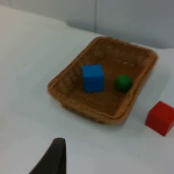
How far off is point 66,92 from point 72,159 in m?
0.176

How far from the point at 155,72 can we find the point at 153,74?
13mm

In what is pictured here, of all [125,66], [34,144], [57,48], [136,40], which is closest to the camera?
[34,144]

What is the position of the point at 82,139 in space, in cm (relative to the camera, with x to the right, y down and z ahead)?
(-1.1, 11.4, 47.9)

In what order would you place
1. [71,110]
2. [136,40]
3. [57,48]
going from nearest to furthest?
[71,110]
[57,48]
[136,40]

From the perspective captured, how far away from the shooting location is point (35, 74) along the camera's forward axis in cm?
63.5

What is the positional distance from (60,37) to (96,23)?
148 millimetres

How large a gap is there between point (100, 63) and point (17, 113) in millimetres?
285

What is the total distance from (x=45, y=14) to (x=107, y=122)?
0.623m

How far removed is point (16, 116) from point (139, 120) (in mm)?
289

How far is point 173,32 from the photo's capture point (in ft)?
2.383

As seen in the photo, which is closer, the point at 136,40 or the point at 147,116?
the point at 147,116

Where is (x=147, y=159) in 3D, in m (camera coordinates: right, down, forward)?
(0.121, 0.146, 0.452)

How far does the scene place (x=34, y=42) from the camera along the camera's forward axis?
2.506ft

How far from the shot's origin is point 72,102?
0.471 metres

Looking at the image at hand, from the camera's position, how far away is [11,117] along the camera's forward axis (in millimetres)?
516

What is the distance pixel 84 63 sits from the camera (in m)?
0.615

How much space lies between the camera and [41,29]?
82.9 cm

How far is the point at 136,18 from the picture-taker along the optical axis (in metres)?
0.751

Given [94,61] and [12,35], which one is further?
[12,35]

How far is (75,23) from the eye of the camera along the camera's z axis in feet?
2.854

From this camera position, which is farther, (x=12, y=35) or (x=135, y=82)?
(x=12, y=35)

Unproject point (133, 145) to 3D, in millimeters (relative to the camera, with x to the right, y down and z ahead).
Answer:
(99, 125, 474)
